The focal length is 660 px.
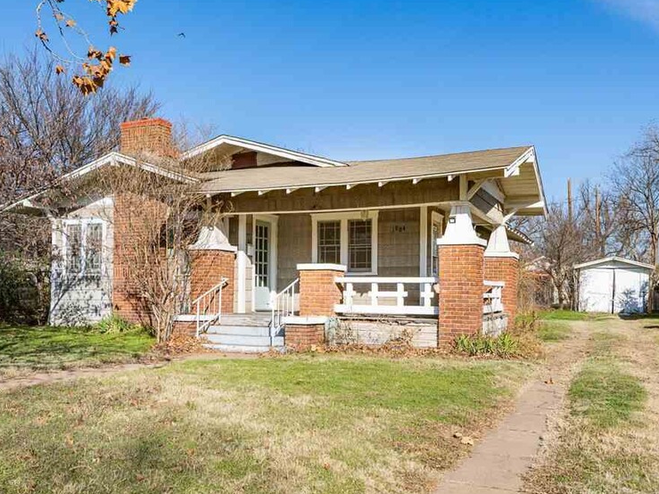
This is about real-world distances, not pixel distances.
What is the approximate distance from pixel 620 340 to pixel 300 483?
49.6 ft

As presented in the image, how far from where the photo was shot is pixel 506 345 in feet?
39.0

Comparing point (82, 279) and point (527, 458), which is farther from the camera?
point (82, 279)

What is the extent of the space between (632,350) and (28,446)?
1302cm

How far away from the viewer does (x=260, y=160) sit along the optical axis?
1721 cm

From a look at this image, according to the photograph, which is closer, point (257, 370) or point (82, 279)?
point (257, 370)

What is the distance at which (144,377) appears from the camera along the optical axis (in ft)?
28.2

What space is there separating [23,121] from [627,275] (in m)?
29.9

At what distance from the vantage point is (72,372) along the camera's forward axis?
9175 mm

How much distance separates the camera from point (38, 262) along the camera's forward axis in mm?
16420

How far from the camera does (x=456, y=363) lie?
10819 mm

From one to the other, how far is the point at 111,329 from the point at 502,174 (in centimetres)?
867

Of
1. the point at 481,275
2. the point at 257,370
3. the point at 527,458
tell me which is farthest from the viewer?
the point at 481,275

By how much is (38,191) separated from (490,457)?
1218cm

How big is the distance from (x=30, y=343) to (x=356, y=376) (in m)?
6.79

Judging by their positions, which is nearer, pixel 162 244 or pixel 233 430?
pixel 233 430

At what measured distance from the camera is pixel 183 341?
41.3 ft

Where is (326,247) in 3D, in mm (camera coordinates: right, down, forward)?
(-76, 7, 15385)

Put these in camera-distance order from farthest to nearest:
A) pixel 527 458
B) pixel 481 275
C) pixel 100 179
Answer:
pixel 100 179, pixel 481 275, pixel 527 458

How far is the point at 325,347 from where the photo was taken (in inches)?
485

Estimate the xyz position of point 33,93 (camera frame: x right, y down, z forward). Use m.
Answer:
(-12.24, -6.37, 26.23)

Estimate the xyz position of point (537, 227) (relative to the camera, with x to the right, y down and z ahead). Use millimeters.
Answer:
(12239, -1162, 40493)

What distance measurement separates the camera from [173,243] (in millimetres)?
13099
